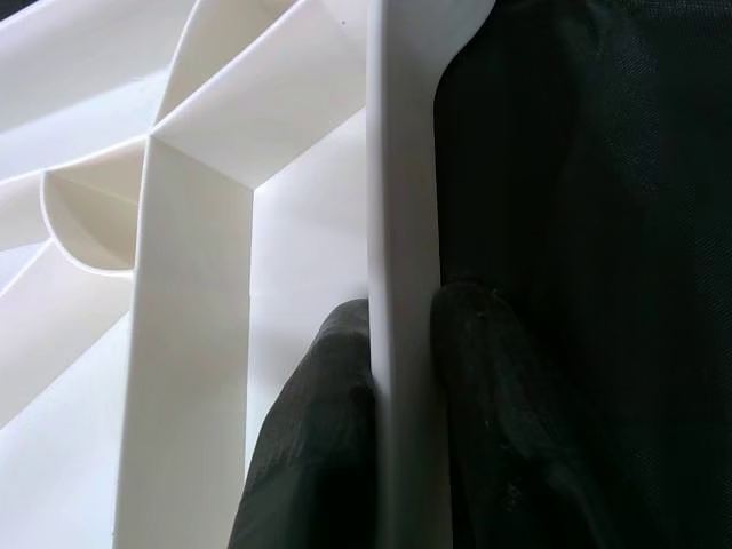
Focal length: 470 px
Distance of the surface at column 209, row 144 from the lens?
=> ~121 millimeters
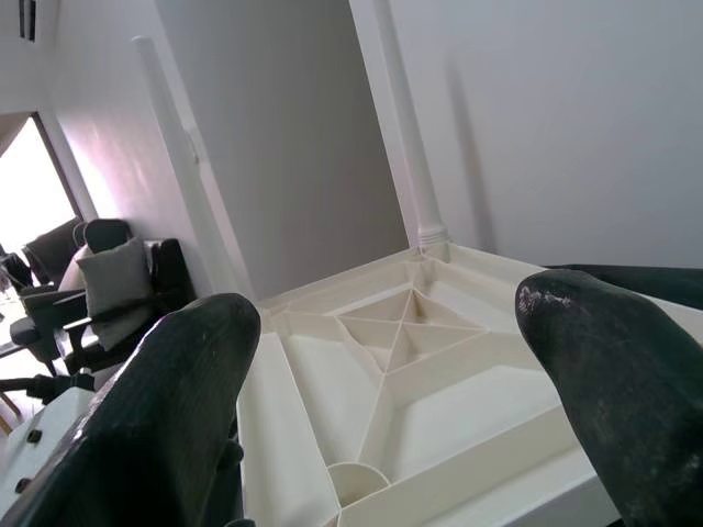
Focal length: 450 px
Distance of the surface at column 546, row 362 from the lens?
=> ~90 millimeters
